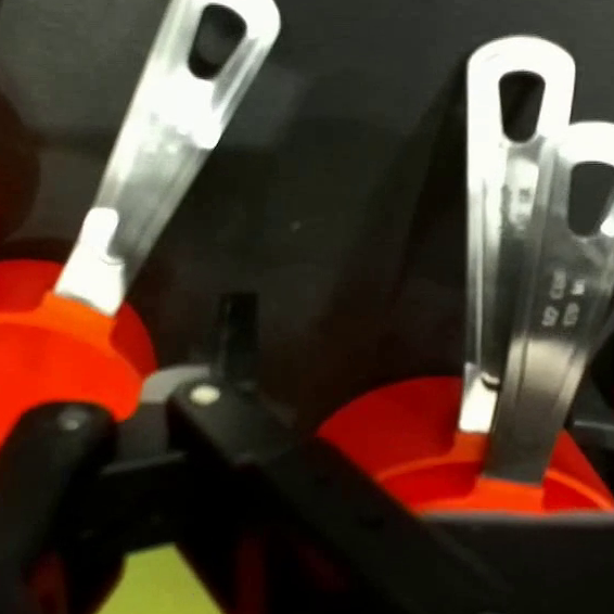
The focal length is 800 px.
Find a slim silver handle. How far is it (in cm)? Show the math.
Location: (180, 112)
Edge pixels: (123, 123), (205, 158)
Apparent size = sqrt((205 - 123)^2 + (158 - 123)^2) = 89 px
Real size: about 1.7 cm
Distance from the camera = focal length * real size / apparent size = 800 * 1.7 / 89 = 15.3 cm
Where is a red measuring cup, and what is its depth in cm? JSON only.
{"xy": [1, 354], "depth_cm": 19.3}
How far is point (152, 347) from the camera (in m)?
0.190
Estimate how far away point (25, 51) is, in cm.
15.7
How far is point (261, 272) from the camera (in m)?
0.191
